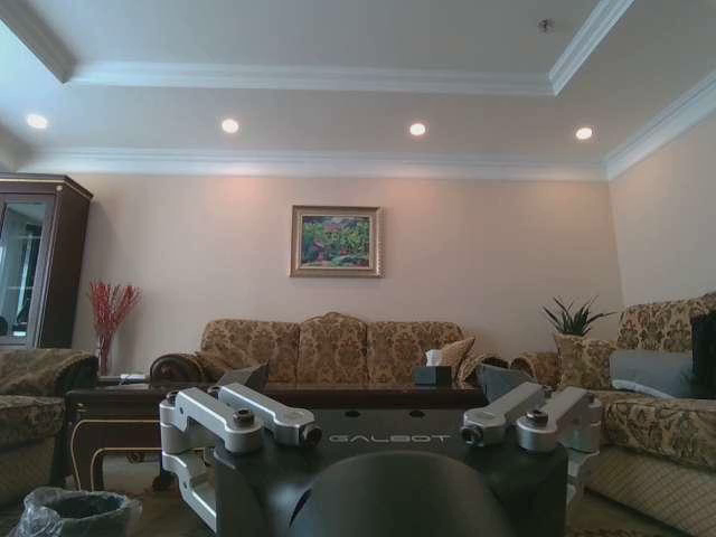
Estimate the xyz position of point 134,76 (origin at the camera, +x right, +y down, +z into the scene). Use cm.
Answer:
(-149.1, -133.3, 296.5)

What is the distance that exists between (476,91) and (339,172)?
1379mm

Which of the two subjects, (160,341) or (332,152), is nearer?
(160,341)

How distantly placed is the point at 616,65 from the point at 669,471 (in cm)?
251.5

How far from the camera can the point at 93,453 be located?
1.453 m

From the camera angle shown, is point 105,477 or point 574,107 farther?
point 574,107

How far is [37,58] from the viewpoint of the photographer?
2.693 m

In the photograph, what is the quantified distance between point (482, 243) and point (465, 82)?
4.567ft

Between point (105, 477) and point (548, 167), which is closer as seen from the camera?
point (105, 477)

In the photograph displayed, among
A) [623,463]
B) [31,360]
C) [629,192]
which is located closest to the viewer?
[623,463]

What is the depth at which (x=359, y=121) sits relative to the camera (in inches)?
137.25

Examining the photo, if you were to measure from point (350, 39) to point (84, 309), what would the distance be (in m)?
2.970

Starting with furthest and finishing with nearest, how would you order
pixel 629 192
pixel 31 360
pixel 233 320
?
pixel 629 192 > pixel 233 320 > pixel 31 360

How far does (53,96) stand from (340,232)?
7.781 feet

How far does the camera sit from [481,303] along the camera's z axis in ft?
12.284

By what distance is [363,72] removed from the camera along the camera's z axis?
305.4 centimetres

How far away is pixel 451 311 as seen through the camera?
12.201 feet

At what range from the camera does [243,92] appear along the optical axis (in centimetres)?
310.5

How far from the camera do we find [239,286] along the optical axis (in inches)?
145.53

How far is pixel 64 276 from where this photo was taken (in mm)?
3430

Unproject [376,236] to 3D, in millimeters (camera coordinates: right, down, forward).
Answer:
(206, -302, 3820)

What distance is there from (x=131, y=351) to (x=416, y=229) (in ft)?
8.527

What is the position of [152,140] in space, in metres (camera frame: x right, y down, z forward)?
(-1.728, -1.132, 3.755)
